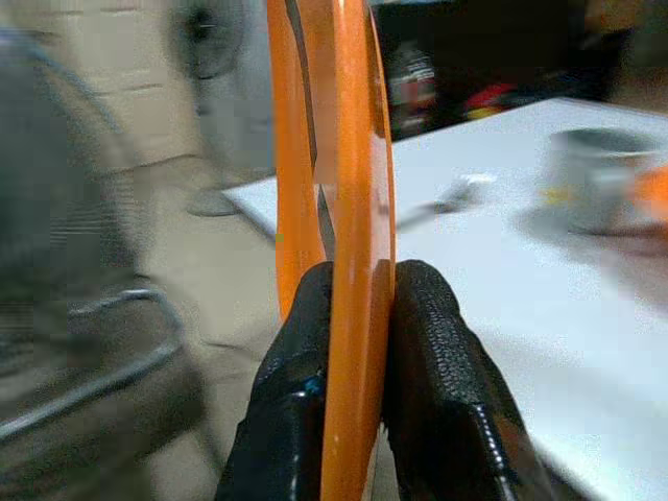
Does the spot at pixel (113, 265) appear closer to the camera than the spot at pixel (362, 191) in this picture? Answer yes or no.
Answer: no
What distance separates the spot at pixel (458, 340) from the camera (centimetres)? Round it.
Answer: Approximately 6 centimetres.
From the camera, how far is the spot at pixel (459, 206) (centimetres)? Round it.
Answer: It's roughly 46 centimetres from the lens.
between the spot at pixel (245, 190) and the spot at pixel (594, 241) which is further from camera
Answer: I think the spot at pixel (245, 190).
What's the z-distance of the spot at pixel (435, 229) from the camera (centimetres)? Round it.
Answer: It's 42 centimetres away.
